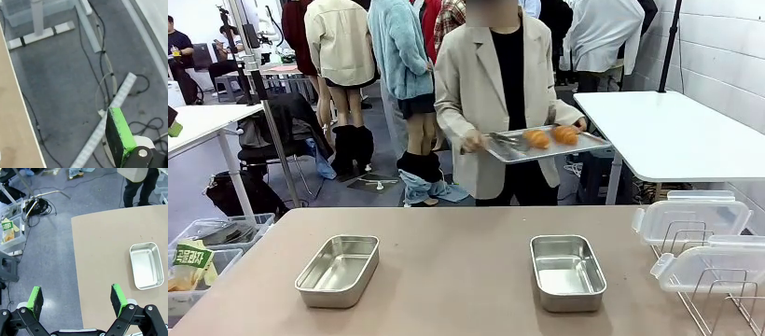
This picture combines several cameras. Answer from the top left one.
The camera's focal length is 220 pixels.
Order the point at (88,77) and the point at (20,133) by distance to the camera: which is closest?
the point at (20,133)
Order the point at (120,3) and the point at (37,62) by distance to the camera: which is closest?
the point at (37,62)
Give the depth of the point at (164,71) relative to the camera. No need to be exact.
151 centimeters
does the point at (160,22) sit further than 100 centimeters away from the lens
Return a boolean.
true
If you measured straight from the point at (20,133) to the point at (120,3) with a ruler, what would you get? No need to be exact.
143 centimeters
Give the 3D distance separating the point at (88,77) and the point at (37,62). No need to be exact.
34 centimeters
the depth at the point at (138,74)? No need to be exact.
148 centimeters
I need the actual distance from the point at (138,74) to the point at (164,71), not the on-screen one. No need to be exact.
21 centimeters
